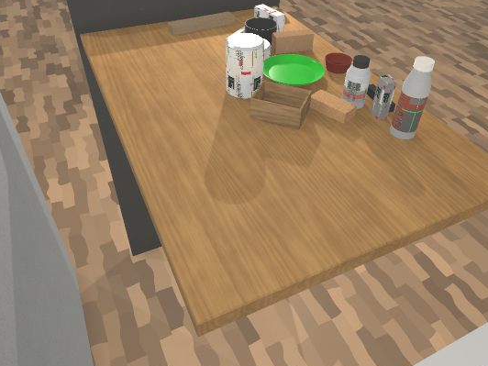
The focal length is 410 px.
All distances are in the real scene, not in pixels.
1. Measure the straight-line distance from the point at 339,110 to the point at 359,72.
around 0.08 m
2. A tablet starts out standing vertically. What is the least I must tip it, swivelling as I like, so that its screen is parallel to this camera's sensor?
around 43 degrees
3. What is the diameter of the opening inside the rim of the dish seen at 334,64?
around 0.06 m
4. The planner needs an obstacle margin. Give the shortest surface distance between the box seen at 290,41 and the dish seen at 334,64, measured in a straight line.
around 0.07 m
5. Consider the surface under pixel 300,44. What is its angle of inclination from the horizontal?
around 90 degrees
